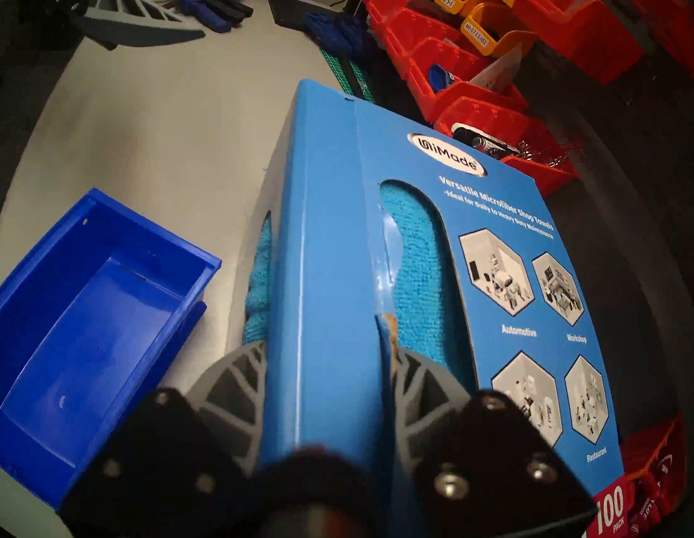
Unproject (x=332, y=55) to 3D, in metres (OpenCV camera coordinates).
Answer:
(-0.025, -0.418, 0.553)

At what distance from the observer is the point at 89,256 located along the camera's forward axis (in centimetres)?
20.0

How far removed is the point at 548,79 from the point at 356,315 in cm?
50.2

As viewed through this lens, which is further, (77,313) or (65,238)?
(77,313)

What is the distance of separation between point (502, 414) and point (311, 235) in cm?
7.8

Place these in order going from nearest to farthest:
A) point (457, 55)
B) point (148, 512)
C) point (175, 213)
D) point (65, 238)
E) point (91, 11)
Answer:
point (148, 512), point (91, 11), point (65, 238), point (175, 213), point (457, 55)

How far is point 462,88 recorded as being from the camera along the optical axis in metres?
0.342

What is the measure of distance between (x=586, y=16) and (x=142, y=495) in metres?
0.422

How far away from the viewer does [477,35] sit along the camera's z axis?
0.408m

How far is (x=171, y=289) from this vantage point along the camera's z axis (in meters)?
0.237

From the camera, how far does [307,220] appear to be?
11.2cm

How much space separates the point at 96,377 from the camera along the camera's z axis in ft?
0.624

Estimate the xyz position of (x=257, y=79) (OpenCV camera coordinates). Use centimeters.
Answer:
(-13.3, -28.8, 42.5)

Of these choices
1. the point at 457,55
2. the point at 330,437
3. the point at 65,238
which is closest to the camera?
the point at 330,437

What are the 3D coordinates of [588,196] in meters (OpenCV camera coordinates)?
(0.308, -0.090, 0.357)

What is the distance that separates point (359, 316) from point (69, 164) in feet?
1.104

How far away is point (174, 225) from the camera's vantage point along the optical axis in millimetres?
271

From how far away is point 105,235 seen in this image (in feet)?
0.673

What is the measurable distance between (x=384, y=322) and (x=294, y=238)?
42 millimetres

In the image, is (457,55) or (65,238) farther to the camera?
(457,55)

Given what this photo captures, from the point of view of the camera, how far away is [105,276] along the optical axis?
0.221m

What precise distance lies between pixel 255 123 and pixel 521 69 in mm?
414

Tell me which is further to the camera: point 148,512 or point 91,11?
point 91,11
